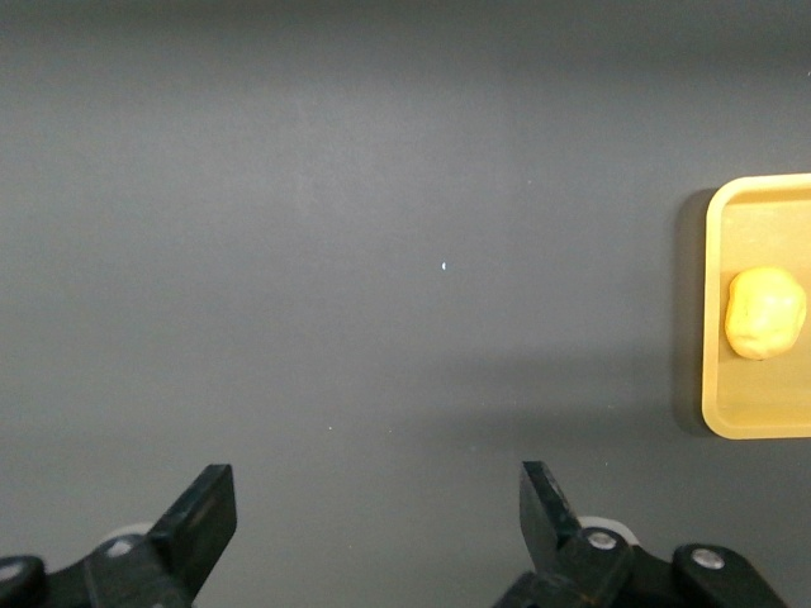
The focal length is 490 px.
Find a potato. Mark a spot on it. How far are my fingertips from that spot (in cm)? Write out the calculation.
Where the fingertips would meet: at (378, 495), depth ≈ 16.4 cm
Potato: at (764, 312), depth ≈ 46.0 cm
Ahead = object depth - fingertip depth = 46.0 - 16.4 = 29.6 cm
Right of the fingertips ≈ 34.6 cm
Down from the fingertips ≈ -6.0 cm
Distance = √(ahead² + right² + down²) = √(29.6² + 34.6² + (-6.0)²) = 45.9 cm
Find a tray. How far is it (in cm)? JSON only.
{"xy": [717, 318], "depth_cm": 48.7}
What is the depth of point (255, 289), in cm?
53.1
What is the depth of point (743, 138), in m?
0.490
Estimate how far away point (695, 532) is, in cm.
54.0
